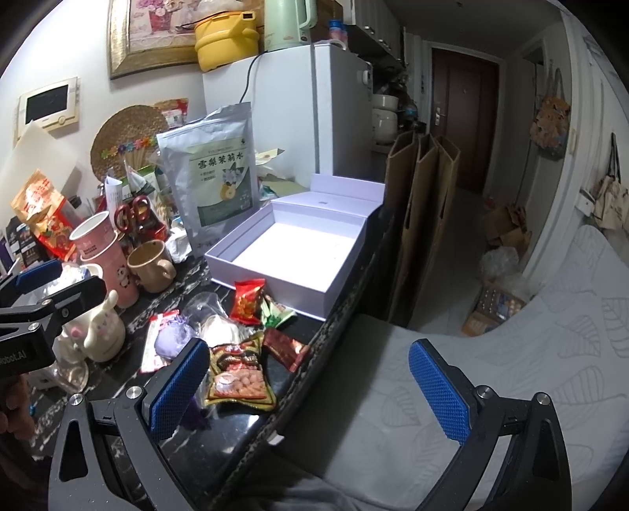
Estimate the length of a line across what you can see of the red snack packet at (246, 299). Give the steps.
Physical size ≈ 6.5 cm
Opposite edges: (244, 324), (249, 280)
Size in the image = √((249 − 244)² + (324 − 280)²) = 44 px
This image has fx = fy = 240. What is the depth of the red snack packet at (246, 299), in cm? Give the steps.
Distance = focal length × physical size ÷ size in the image = 240 × 6.5 ÷ 44 = 35.5 cm
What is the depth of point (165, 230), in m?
0.452
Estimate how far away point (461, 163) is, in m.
2.618
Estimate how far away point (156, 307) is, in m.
0.371
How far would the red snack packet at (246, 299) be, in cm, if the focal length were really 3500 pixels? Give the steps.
Distance = focal length × physical size ÷ size in the image = 3500 × 6.5 ÷ 44 = 517.0 cm
